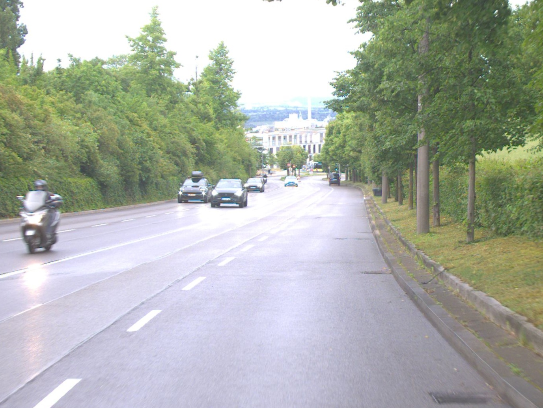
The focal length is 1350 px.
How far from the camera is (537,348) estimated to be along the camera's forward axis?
11.5 m

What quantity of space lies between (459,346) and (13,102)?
126 ft

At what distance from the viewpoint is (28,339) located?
1355 centimetres

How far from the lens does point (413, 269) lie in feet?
74.8

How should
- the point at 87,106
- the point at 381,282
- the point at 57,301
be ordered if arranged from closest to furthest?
1. the point at 57,301
2. the point at 381,282
3. the point at 87,106

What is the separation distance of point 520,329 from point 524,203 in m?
11.7

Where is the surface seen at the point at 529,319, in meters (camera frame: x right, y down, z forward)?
(2.39, 1.06, 12.53)

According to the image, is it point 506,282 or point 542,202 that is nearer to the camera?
point 506,282

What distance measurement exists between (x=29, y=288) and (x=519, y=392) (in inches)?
448

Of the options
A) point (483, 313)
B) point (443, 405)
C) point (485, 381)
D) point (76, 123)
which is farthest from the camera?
point (76, 123)

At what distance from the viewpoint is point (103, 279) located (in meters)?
21.7

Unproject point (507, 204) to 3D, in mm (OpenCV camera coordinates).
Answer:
(4572, 2, 26176)

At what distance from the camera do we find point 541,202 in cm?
2171

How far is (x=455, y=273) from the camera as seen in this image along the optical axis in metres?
19.1

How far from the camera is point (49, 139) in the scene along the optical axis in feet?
194

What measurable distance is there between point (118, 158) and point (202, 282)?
160 ft

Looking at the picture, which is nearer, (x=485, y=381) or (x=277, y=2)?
(x=485, y=381)

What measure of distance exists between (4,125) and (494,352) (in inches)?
1577

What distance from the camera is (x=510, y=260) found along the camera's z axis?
19011mm

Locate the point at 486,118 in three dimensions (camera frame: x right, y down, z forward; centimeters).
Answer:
(397, -157, 2490)

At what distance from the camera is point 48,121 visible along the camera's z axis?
58862 mm

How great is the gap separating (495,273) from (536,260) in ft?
4.15

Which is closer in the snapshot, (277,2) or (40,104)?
(277,2)
